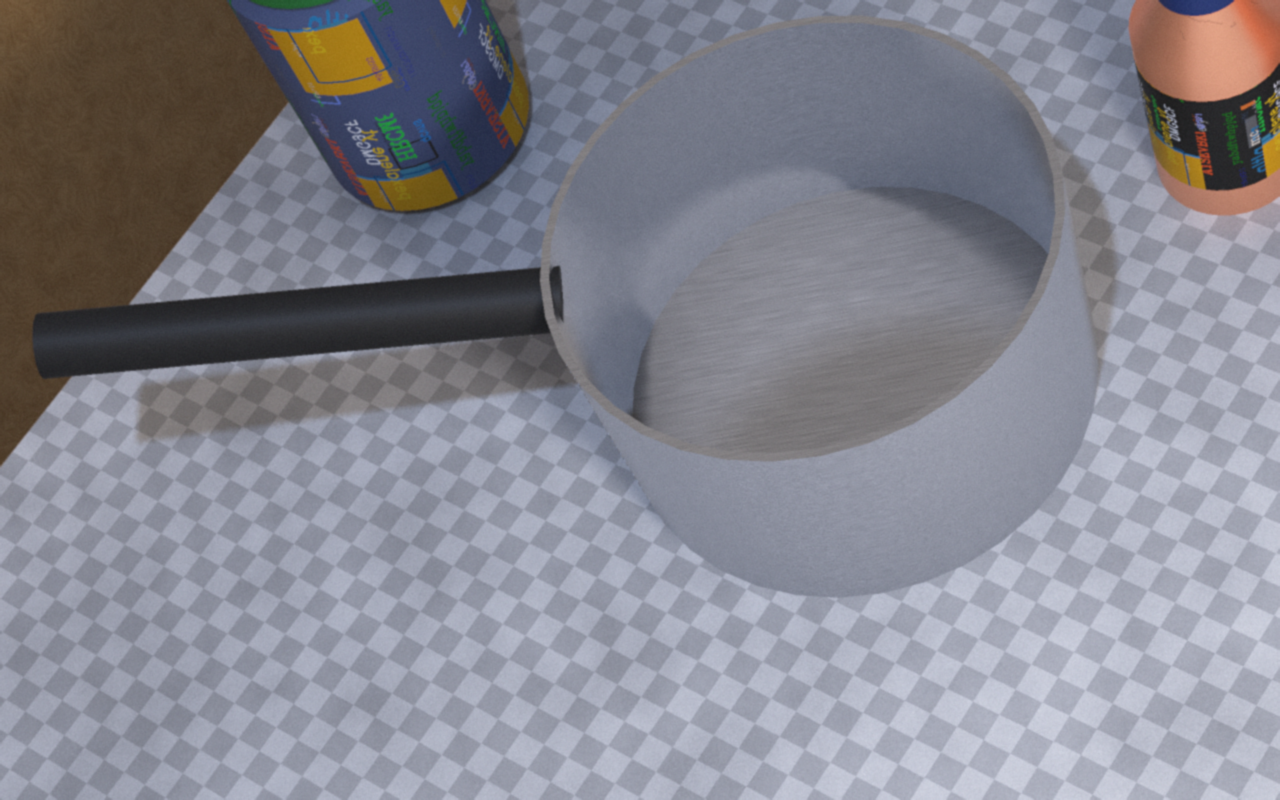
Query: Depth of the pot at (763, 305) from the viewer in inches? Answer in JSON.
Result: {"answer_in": 39.8}
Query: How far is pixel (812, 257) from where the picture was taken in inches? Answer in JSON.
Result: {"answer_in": 40.0}
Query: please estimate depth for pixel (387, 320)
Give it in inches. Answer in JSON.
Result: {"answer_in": 36.6}
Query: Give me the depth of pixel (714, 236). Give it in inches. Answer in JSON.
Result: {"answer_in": 40.3}
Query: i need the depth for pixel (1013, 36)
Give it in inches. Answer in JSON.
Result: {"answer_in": 41.3}
